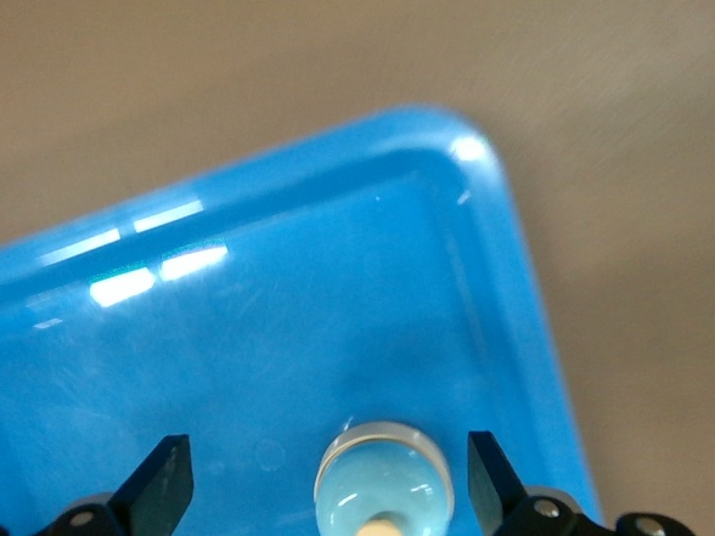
Report the depth value at the surface at 708,404.
8.3 inches

Depth order question: does the surface at 68,167 come after the blue bell at 382,487 going away from the camera?
Yes

Tell me the distance between the surface at 708,404 and the surface at 82,212.
12.1 inches

Give me the depth of the surface at 692,210.
7.9 inches

What distance is the surface at 405,345 from the camera at?
8.5 inches

